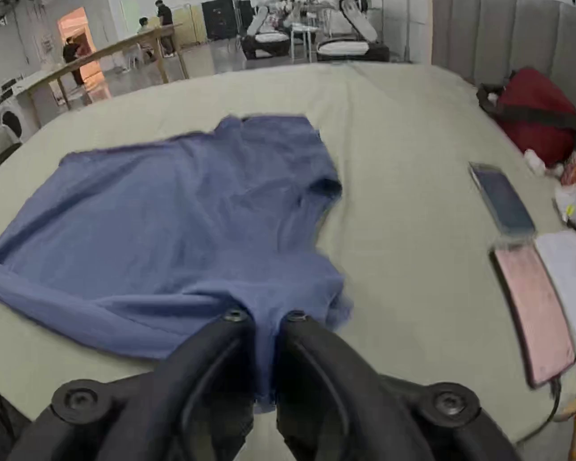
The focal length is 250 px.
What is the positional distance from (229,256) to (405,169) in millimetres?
277

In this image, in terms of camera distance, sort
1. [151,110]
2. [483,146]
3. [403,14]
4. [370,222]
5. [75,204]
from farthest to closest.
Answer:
1. [403,14]
2. [151,110]
3. [483,146]
4. [75,204]
5. [370,222]

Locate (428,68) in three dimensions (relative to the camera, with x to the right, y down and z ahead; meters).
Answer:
(0.572, -0.602, 0.755)

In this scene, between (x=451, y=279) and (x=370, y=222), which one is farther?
(x=370, y=222)

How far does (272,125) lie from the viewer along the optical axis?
42.7cm

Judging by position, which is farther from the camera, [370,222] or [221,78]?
[221,78]

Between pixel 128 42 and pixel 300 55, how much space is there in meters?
2.470

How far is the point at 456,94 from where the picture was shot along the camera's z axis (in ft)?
1.808

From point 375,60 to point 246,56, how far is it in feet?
6.678

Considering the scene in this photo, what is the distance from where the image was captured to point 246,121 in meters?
0.443

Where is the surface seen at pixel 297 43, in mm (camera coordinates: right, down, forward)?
(194, -2800, 3129)

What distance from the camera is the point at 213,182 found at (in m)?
0.345

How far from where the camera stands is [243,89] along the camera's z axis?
0.683 metres

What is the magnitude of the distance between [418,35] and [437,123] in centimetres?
282.7

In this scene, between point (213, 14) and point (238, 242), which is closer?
point (238, 242)

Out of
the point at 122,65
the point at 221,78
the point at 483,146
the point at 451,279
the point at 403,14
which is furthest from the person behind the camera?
the point at 122,65

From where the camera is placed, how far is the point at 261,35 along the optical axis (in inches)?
110.42

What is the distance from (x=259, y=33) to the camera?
2856 millimetres

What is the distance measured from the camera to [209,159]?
37.9cm

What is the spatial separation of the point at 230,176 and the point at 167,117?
394 millimetres

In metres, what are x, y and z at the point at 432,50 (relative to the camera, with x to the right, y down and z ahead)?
(0.632, -0.719, 0.765)

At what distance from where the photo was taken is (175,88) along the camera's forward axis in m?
0.815

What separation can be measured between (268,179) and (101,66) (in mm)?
7791
